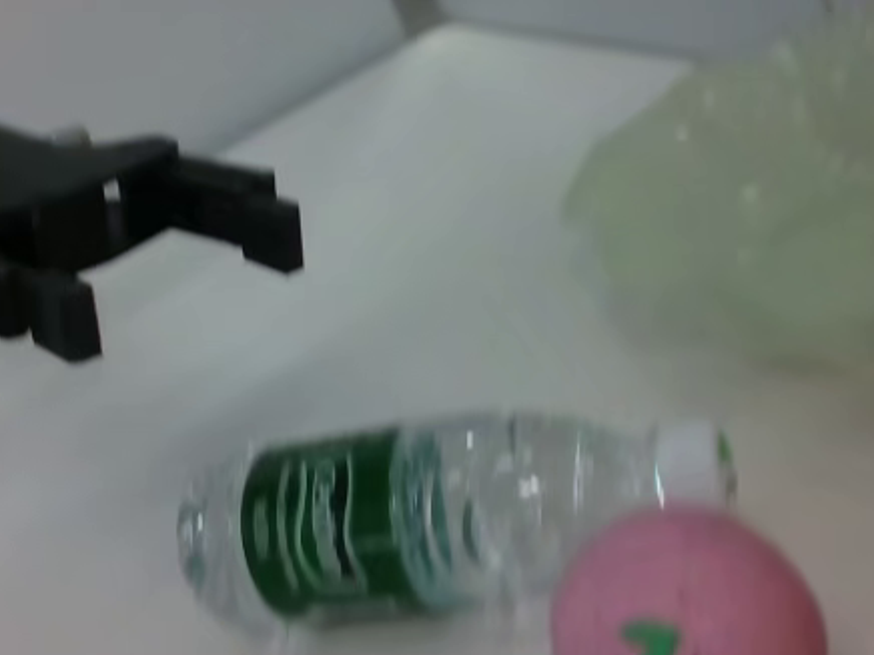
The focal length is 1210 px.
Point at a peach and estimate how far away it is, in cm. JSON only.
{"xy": [688, 613], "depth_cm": 29.4}
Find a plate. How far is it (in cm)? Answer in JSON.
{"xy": [794, 207], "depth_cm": 52.2}
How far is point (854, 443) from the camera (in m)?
0.396
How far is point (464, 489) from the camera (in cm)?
37.3
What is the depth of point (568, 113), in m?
0.705
